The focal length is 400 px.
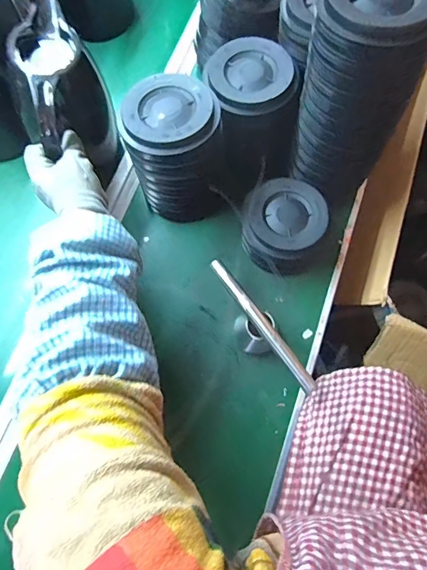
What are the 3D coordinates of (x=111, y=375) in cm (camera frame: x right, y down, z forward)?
(-8.4, 7.5, 32.9)

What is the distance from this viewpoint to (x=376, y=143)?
553 mm

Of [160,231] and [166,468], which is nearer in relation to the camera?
[166,468]

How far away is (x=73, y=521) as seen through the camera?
22.6 cm

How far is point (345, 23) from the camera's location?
1.249 ft

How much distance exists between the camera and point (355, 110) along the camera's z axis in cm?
47.0

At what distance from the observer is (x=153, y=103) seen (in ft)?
1.569

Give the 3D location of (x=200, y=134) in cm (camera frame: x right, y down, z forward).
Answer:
(-1.5, -17.8, 47.4)

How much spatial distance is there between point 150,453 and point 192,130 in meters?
0.348

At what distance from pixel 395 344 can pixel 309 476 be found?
0.275m

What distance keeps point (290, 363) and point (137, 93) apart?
0.377 meters

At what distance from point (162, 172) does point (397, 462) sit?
0.446 m

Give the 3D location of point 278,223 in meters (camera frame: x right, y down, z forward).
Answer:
(0.088, -0.084, 0.544)

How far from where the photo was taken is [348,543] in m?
0.290

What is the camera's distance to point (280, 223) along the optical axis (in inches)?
21.43

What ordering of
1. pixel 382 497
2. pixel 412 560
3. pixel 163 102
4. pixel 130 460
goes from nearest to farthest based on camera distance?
pixel 130 460, pixel 412 560, pixel 382 497, pixel 163 102

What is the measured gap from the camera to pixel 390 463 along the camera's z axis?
43.6cm

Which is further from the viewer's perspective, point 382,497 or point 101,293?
point 382,497

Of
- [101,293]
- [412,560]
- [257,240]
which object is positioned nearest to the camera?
[412,560]

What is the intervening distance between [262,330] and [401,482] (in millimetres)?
222

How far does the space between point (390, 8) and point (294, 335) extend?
1.263ft

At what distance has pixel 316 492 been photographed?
0.441 metres

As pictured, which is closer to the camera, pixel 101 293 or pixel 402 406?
pixel 101 293
